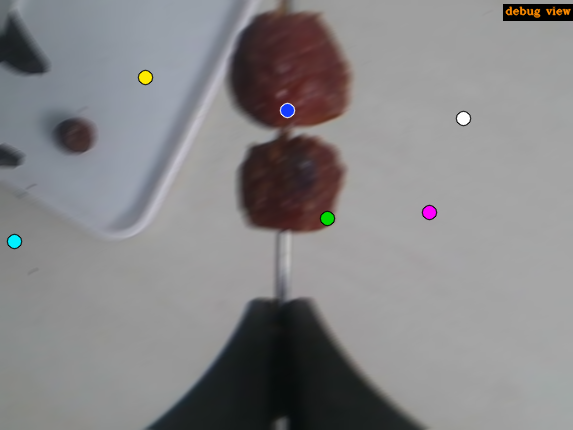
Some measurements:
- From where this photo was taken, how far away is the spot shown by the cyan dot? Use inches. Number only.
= 14.3
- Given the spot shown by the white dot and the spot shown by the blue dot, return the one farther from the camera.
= spot shown by the white dot
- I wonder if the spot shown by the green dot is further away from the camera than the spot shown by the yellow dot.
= No
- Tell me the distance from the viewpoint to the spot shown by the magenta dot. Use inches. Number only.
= 12.2
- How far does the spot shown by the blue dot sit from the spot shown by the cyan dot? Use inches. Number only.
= 13.4
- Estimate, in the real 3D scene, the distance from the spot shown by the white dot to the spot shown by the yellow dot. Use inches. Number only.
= 8.9
